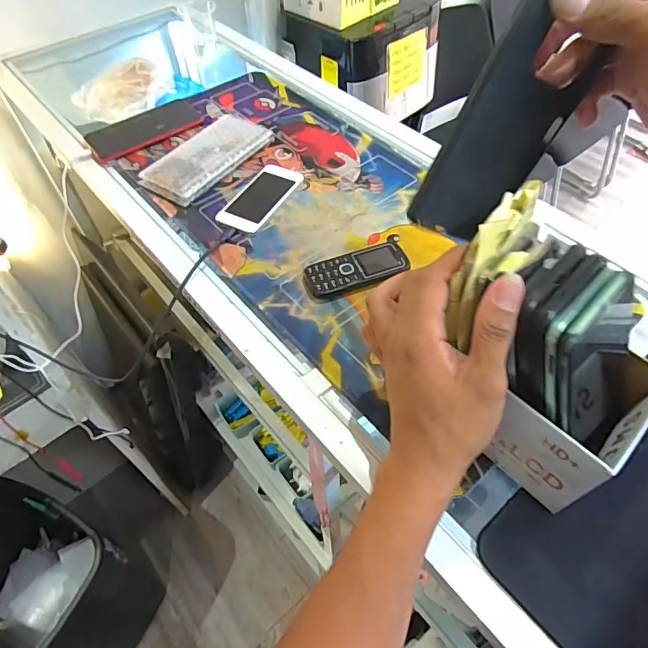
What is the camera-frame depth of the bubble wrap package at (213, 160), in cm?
63.3
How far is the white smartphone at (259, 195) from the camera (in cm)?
58.5
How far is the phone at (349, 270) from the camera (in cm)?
50.9
